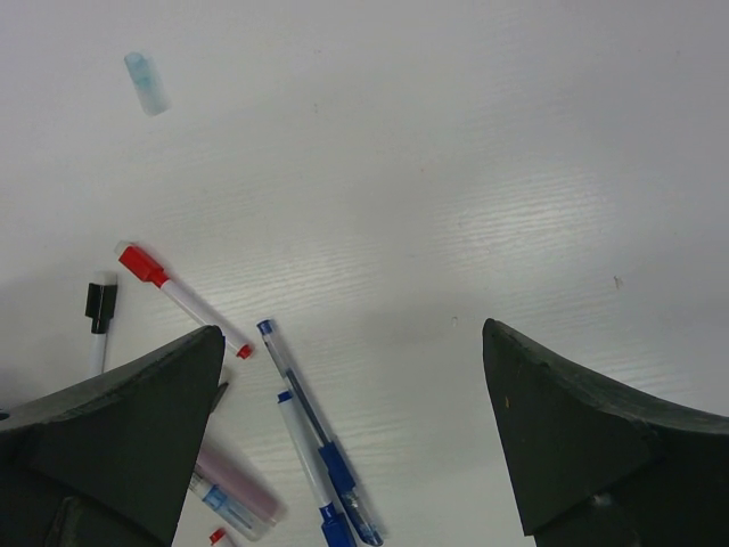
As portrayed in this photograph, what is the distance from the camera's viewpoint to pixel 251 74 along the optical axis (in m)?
0.285

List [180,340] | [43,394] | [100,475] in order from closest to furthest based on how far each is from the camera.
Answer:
[100,475] → [180,340] → [43,394]

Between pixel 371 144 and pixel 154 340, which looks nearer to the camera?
pixel 371 144

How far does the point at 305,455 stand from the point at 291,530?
0.052m

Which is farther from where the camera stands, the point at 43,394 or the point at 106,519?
the point at 43,394

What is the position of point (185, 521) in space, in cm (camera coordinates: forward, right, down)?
(28.7, -11.7, 15.7)

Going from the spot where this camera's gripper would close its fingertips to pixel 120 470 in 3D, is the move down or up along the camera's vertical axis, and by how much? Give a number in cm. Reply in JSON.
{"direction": "down", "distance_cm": 1.9}

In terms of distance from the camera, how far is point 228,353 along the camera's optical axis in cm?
28.4

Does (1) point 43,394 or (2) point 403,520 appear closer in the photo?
(2) point 403,520

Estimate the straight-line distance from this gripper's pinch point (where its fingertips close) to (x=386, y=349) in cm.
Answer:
12.2

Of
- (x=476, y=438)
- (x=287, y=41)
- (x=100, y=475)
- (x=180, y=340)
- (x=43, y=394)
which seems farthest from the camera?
(x=43, y=394)

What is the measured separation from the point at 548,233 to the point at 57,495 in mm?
245

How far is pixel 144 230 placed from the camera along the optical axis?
0.970ft

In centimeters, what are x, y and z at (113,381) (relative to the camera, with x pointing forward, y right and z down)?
(9.6, -5.4, 2.2)

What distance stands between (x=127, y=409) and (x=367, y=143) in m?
0.216

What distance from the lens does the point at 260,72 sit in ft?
0.931

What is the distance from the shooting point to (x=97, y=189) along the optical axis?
302 millimetres

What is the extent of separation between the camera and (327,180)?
0.903 feet

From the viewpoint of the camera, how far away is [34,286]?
1.015 ft

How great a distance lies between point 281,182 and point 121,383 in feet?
0.666

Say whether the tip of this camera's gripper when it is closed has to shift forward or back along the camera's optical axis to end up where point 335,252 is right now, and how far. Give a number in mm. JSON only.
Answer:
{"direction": "forward", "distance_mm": 125}

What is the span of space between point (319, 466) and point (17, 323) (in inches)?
9.26

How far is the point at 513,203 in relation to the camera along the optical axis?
25.7cm

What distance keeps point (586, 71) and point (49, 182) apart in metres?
0.352

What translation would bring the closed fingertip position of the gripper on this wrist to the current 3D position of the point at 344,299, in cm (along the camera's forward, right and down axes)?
(12.3, -0.8, -0.6)

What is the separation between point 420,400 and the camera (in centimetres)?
26.4

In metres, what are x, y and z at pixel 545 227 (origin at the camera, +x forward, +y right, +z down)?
(0.254, 0.101, -0.028)
